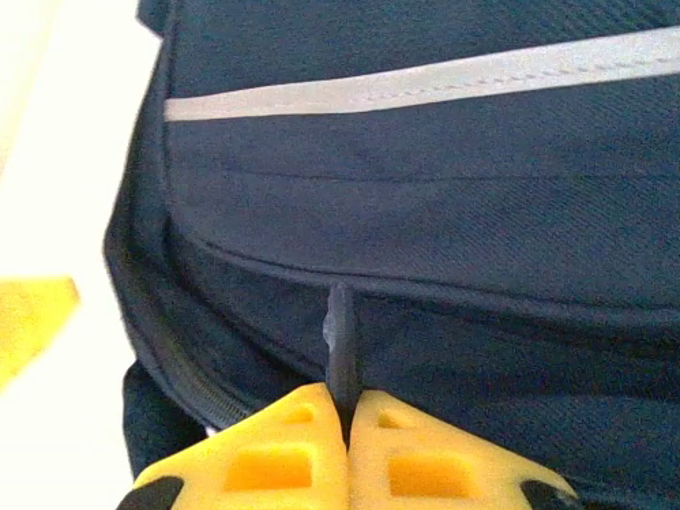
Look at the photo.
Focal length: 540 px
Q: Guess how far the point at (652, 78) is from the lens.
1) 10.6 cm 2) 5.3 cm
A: 1
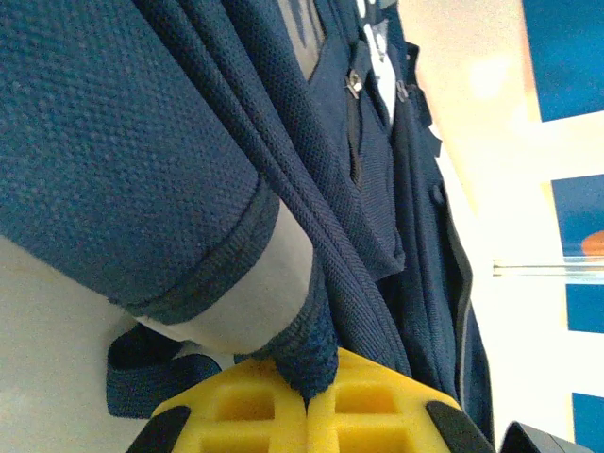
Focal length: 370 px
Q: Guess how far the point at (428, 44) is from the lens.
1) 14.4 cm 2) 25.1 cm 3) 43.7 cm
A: 3
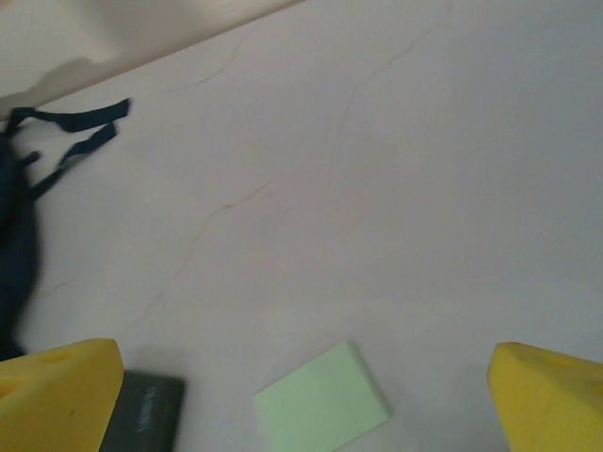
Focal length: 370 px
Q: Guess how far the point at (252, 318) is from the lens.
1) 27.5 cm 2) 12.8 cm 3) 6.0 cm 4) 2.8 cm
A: 1
